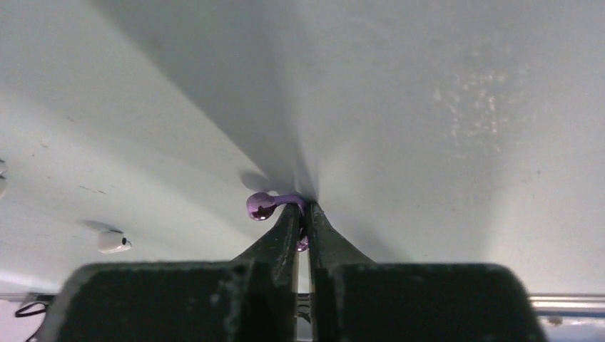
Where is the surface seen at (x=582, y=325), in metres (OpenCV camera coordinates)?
(0.260, 0.144, 0.286)

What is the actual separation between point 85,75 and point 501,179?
0.14 metres

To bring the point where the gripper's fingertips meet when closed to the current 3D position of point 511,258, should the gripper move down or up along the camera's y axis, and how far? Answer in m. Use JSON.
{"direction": "down", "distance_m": 0.035}

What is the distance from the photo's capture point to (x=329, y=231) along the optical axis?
0.10 meters

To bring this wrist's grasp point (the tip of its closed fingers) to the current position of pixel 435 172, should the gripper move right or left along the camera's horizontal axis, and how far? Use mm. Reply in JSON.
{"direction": "right", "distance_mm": 50}

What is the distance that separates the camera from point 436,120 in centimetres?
9.2

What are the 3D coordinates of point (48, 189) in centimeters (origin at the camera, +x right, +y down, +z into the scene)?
(-13.7, 0.9, 16.2)

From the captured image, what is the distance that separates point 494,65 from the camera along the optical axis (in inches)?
2.94

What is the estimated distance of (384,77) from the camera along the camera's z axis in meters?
0.08

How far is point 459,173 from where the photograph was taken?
11.5 cm

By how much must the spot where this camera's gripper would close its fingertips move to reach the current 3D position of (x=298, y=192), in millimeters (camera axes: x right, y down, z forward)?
(-2, -8, -11)

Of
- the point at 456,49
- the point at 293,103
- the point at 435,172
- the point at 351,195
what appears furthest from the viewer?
the point at 351,195

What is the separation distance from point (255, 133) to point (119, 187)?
0.09 m

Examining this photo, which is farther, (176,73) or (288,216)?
(288,216)

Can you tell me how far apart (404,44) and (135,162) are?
0.375 ft

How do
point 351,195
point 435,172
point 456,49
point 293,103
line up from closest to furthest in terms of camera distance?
1. point 456,49
2. point 293,103
3. point 435,172
4. point 351,195

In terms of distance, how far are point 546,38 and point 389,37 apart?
3.4 centimetres

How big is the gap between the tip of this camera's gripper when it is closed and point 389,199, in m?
0.04

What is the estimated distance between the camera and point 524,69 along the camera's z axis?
75 mm

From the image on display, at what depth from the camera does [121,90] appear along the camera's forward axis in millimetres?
95

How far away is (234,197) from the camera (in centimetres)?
14.9

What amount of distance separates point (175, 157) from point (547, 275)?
0.788 ft

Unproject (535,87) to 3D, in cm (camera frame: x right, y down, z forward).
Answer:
(6.0, -2.2, 7.9)

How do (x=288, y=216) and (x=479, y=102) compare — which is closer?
(x=479, y=102)

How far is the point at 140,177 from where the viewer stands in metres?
0.14

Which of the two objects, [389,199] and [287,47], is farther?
[389,199]

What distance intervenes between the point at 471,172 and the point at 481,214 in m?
0.04
